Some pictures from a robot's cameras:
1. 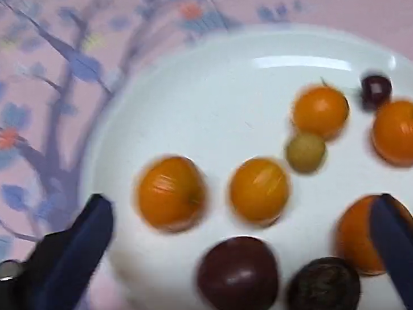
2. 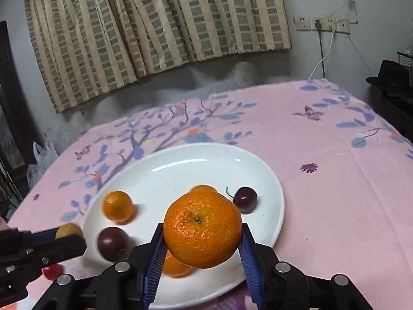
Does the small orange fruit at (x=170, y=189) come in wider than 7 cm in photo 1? No.
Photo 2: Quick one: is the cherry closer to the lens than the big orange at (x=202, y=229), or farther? Farther.
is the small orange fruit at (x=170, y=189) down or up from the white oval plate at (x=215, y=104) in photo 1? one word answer Down.
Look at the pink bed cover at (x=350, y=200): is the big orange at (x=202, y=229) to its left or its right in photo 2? Left.
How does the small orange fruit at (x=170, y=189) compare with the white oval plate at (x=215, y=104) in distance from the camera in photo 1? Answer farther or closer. Closer.
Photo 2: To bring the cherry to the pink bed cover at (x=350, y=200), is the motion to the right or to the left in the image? Right.
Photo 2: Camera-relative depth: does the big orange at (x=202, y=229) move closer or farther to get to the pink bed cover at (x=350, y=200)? Farther.
